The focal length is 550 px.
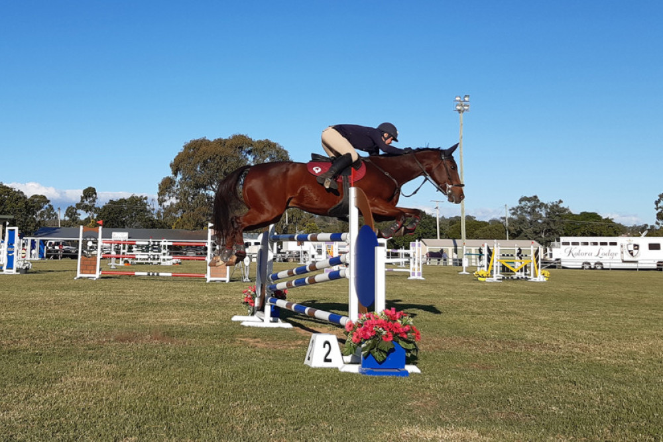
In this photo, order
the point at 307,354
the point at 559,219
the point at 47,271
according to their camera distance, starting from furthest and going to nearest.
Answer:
the point at 559,219 → the point at 47,271 → the point at 307,354

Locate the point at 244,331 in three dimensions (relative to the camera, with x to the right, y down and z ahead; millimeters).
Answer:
(-1027, 1304, 6457)

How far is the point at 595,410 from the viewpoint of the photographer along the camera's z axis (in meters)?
3.39

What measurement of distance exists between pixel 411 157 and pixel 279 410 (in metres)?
4.29

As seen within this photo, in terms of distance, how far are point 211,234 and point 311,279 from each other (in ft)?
44.6

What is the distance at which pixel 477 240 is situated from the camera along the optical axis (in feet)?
222

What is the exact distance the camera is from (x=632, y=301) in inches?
474

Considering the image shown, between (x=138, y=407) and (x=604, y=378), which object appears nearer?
(x=138, y=407)

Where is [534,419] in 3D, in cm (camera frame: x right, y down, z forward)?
(118, 115, 318)

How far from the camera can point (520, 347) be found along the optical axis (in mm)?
5719

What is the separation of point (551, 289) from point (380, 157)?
37.7 ft

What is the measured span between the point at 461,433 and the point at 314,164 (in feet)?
13.1

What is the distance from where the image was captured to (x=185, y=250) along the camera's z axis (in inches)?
1791

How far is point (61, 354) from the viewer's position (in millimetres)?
4695

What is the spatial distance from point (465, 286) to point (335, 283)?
3978 mm

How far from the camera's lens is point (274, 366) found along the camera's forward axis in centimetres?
442

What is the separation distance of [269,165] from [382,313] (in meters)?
2.74

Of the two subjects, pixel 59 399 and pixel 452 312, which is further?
pixel 452 312

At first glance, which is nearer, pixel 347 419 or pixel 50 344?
pixel 347 419

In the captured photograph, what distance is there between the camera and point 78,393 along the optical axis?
3455 millimetres

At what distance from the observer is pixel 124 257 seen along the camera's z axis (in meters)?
16.1

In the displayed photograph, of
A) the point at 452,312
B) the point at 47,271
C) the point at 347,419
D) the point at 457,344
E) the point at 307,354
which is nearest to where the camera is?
the point at 347,419

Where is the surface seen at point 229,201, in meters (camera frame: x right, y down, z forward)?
(-1.25, -0.24, 6.68)
